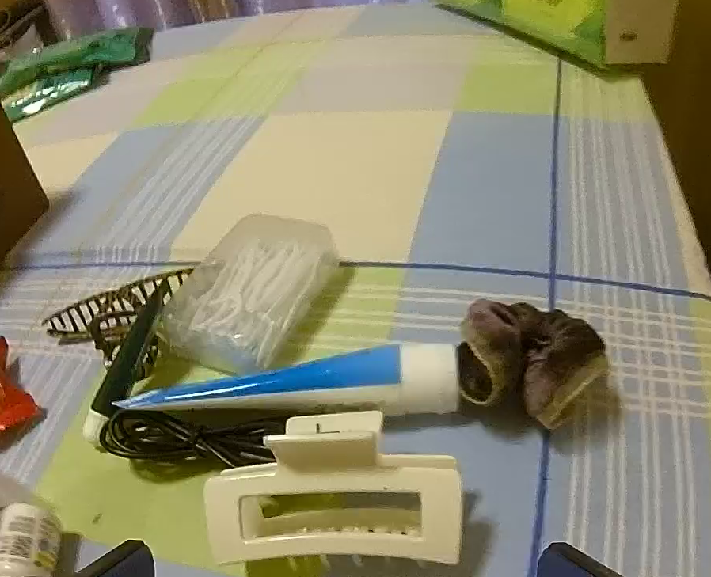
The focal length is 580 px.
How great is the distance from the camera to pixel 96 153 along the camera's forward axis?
482mm

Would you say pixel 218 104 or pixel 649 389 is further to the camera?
pixel 218 104

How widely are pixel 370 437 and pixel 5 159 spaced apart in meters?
0.359

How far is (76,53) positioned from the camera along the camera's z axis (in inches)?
24.29

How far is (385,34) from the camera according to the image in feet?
1.856

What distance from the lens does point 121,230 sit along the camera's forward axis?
383mm

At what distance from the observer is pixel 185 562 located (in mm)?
203

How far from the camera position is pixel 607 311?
0.877 ft

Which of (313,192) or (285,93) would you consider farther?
(285,93)

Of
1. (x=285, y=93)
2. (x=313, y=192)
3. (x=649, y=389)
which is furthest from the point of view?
(x=285, y=93)

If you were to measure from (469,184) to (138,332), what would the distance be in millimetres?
210

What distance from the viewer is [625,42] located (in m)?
0.421

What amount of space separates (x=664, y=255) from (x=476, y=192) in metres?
0.116

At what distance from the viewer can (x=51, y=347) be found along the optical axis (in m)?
0.310

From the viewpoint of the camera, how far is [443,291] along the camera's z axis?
0.956ft

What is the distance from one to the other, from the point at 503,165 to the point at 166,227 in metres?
0.219

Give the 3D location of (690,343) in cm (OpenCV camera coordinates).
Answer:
(15.7, 2.0, 24.6)

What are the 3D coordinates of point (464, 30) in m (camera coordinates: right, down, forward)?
(0.108, -0.263, 0.551)

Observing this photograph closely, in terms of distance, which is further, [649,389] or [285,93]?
[285,93]

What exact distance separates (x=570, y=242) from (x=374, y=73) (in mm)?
267

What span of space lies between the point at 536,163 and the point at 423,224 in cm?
9.4

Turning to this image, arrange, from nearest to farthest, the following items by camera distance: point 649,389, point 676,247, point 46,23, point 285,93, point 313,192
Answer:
point 649,389
point 676,247
point 313,192
point 285,93
point 46,23

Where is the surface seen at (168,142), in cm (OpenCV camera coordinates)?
(-15.1, -12.5, 46.4)
